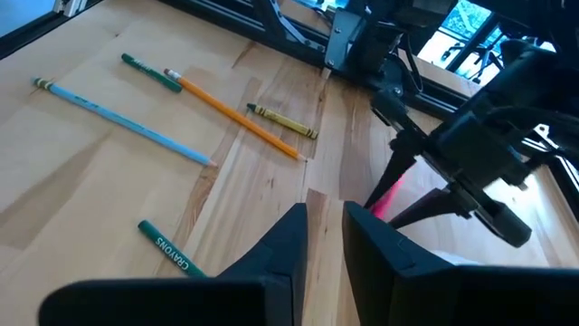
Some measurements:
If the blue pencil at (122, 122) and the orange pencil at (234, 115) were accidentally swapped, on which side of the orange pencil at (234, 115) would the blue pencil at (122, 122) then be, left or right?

Right.

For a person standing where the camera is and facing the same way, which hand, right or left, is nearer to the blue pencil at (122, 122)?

Left.

